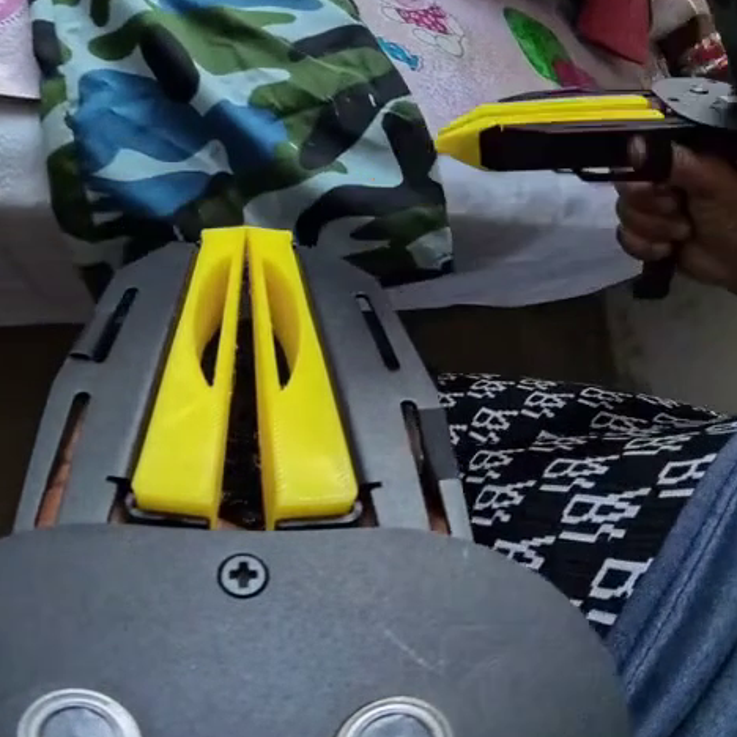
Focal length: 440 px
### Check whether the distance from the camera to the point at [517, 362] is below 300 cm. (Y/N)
Y.

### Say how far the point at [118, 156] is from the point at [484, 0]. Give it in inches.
About 19.8 in.

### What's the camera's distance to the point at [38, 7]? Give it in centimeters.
About 15.0 cm.

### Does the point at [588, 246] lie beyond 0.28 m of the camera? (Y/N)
Y.

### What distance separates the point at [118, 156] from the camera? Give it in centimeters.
About 19.5 cm.

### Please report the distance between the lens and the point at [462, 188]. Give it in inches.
About 13.7 in.

